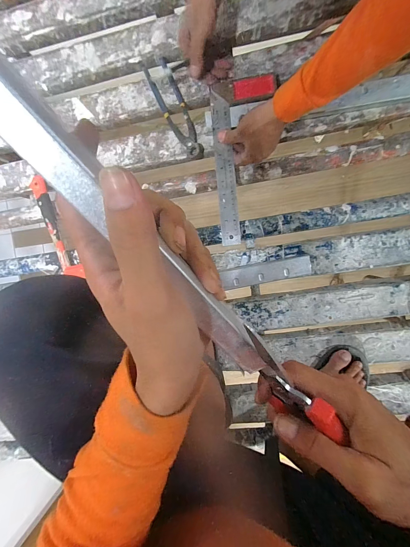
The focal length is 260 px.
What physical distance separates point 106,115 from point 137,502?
25.24 inches

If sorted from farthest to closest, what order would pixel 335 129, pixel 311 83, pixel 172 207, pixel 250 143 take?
pixel 335 129 > pixel 250 143 > pixel 311 83 > pixel 172 207

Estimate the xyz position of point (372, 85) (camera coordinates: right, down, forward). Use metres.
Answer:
(0.293, -0.329, 0.459)

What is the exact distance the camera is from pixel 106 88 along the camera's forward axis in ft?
1.812

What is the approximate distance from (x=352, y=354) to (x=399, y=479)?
0.398 m

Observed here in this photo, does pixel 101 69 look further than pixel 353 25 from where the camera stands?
Yes

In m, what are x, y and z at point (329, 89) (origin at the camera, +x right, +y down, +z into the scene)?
(0.169, -0.250, 0.357)

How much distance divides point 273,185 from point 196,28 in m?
1.660

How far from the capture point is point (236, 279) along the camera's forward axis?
0.519 metres

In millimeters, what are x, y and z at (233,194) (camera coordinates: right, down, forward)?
(55, -152, 508)

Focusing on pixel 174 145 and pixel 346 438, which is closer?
pixel 346 438

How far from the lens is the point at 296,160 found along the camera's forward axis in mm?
513

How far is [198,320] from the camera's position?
163 mm

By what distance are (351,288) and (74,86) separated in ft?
2.406

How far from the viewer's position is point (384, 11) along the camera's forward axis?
281mm

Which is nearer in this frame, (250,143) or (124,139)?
(250,143)

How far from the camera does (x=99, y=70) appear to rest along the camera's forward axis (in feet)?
1.827

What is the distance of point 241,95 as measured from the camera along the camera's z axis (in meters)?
0.490

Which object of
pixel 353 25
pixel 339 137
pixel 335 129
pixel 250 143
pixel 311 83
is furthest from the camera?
pixel 339 137

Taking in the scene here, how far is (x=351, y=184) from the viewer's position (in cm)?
200.3

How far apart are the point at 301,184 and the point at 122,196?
2132 millimetres

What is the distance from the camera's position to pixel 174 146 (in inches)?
21.16

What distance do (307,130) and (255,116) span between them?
0.149 metres
